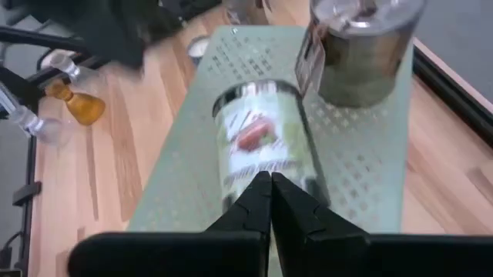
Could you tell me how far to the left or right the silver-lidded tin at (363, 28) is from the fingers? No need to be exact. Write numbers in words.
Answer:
sixty-four millimetres to the right
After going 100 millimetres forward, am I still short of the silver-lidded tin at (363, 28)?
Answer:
no
